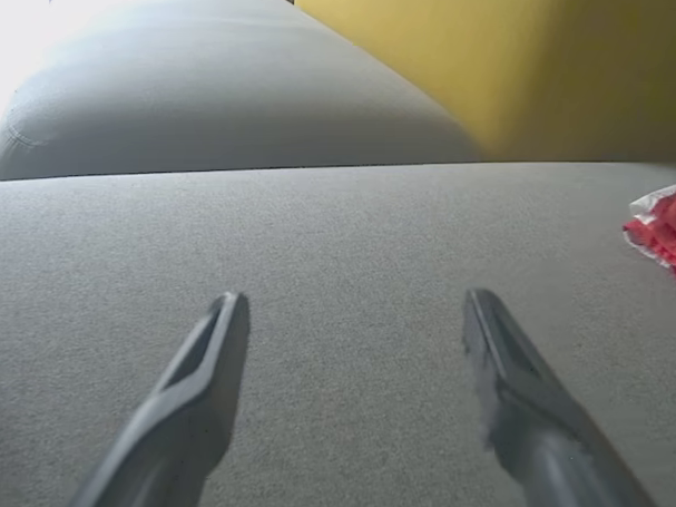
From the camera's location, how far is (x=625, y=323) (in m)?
0.29

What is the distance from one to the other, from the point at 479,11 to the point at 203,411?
78.6 centimetres

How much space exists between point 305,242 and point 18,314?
0.491 feet

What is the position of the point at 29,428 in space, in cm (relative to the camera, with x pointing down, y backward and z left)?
(6.3, -19.5, 11.1)

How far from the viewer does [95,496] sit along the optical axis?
0.213 feet

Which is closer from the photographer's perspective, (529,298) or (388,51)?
(529,298)

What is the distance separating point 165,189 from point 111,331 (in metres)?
0.16

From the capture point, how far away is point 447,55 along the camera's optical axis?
82.1 centimetres

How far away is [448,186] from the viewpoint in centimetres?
42.5

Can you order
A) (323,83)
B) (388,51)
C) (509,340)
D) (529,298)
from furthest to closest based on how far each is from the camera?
1. (388,51)
2. (323,83)
3. (529,298)
4. (509,340)

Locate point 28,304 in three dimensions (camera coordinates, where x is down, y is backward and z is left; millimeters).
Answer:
(23, -250, 141)

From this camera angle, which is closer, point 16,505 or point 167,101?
point 16,505

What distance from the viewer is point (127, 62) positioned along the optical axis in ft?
2.19

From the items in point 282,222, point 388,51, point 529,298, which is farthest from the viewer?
point 388,51

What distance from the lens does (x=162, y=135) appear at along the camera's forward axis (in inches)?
22.17

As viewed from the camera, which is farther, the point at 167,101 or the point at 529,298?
the point at 167,101

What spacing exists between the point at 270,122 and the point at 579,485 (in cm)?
57.9

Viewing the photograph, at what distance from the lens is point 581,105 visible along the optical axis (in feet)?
2.18

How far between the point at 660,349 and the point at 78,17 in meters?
0.97

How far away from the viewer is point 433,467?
0.20 meters

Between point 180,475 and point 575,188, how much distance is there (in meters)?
0.45

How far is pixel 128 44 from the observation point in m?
0.74

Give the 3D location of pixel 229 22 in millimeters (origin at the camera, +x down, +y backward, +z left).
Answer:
(-386, -918, 180)
